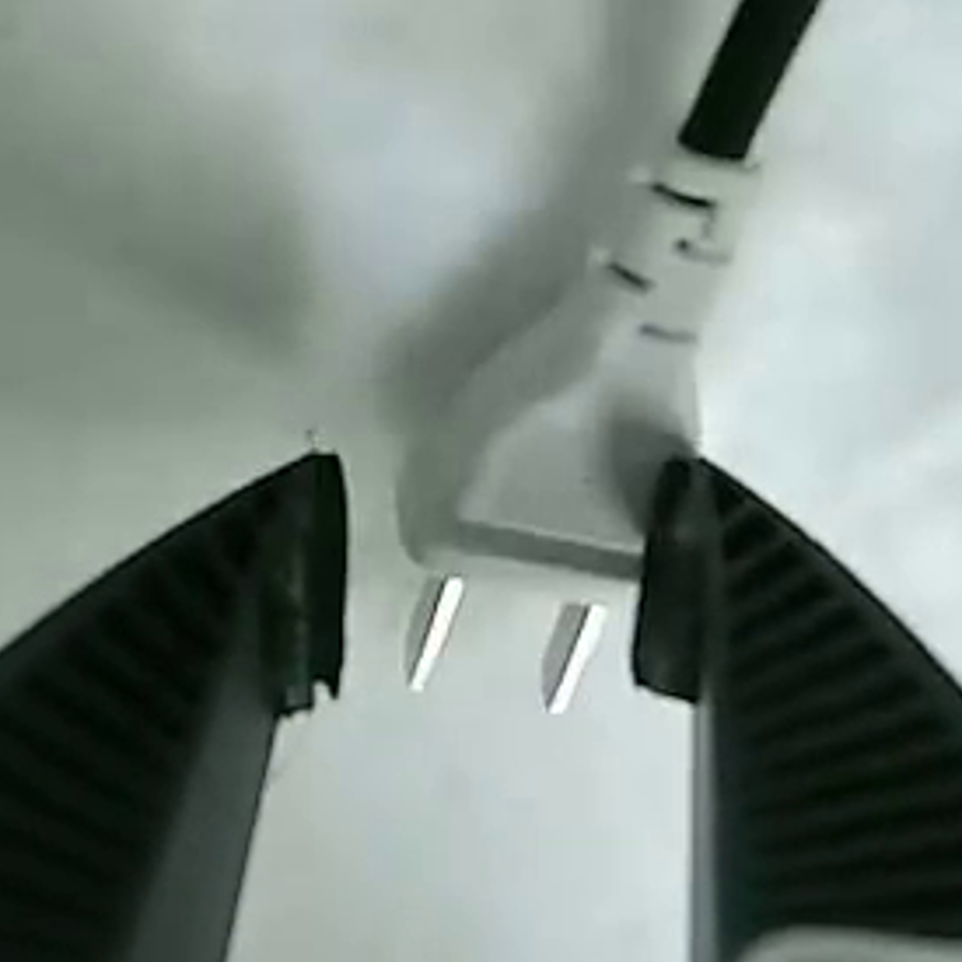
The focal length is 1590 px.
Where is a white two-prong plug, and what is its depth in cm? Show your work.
Pixel: (529, 487)
Opposite edges: (467, 381), (665, 461)
Size in pixels = √((665 - 467)² + (461 - 381)²) = 214 px
Actual size ≈ 1.7 cm
Depth = focal length · actual size / size in pixels = 1590 · 1.7 / 214 = 12.6 cm
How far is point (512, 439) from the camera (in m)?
0.127
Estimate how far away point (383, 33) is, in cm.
12.1
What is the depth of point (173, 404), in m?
0.139
